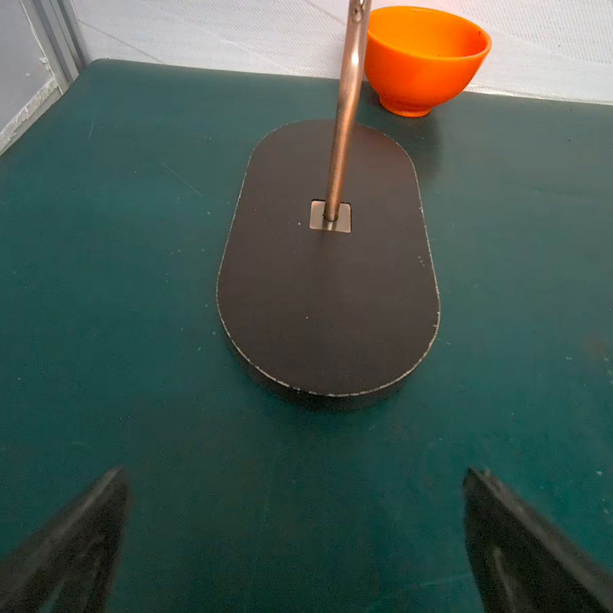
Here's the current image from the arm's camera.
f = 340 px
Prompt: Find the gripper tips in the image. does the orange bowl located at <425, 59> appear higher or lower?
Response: higher

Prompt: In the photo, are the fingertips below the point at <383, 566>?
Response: no

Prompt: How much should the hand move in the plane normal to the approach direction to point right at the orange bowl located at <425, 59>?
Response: right: 9.8 centimeters; up: 12.1 centimeters

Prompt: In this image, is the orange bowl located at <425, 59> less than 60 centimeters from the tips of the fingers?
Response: yes

